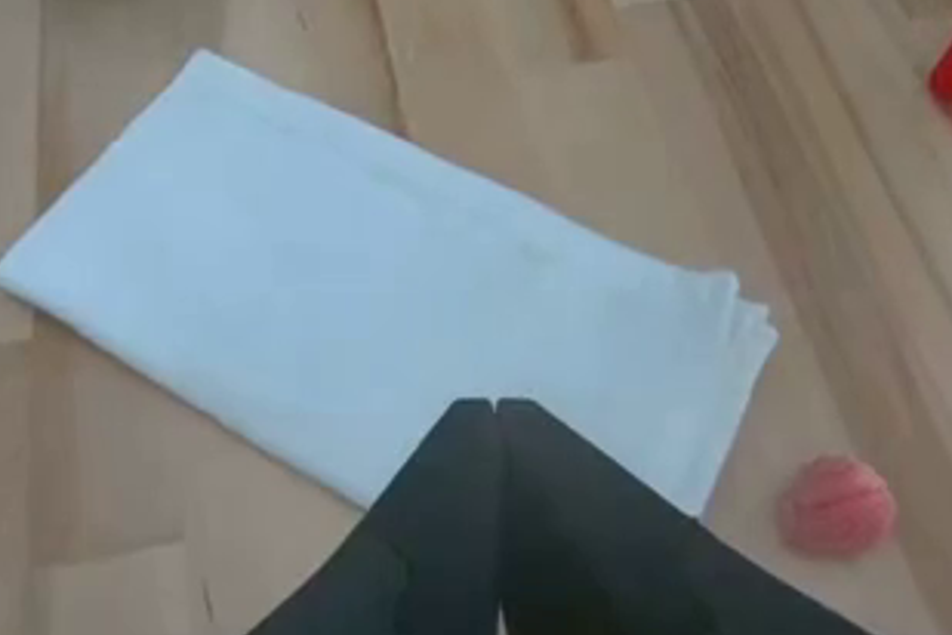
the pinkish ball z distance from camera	0.273m
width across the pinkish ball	0.030m
